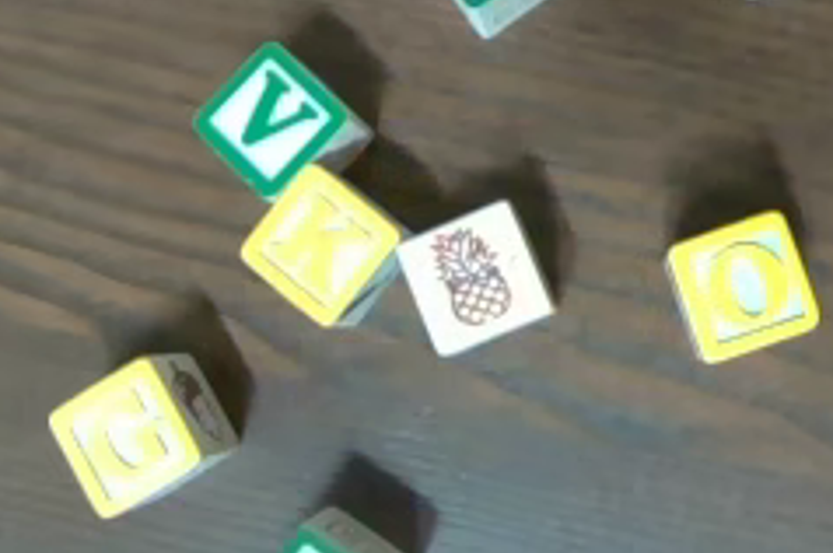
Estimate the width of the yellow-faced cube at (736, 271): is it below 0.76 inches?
nope

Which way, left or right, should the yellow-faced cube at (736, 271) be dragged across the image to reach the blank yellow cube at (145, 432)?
left

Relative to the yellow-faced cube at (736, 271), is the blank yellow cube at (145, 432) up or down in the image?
down

